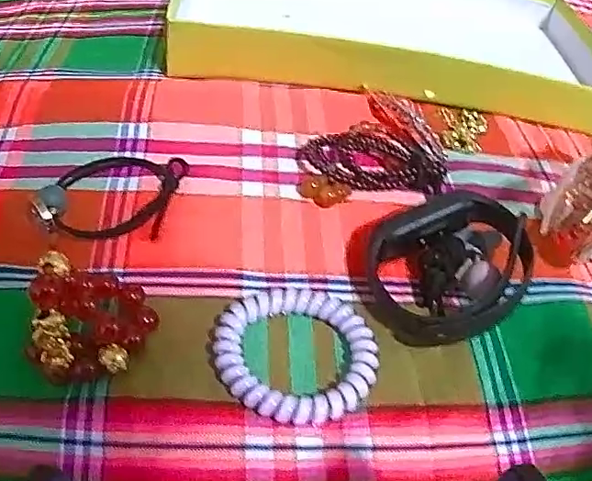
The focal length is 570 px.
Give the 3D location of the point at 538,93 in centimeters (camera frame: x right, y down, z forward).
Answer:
(13.6, -8.6, 29.2)

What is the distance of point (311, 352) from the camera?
18.8 cm

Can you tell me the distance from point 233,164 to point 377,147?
68 millimetres

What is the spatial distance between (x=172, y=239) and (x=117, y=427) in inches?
3.09

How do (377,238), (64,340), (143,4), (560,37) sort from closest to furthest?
(64,340) → (377,238) → (143,4) → (560,37)

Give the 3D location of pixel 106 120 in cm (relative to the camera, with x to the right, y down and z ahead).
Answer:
(-9.0, -5.9, 25.5)

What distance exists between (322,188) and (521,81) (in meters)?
0.14

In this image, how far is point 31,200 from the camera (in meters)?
0.22

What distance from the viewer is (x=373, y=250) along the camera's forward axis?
0.673 ft

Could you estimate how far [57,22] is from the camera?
32.4cm

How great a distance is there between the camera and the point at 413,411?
17.8 centimetres

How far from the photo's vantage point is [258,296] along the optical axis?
196 millimetres

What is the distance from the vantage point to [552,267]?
0.23 metres

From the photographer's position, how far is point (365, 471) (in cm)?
16.2

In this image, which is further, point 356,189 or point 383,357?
point 356,189

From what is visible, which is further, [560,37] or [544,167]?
[560,37]
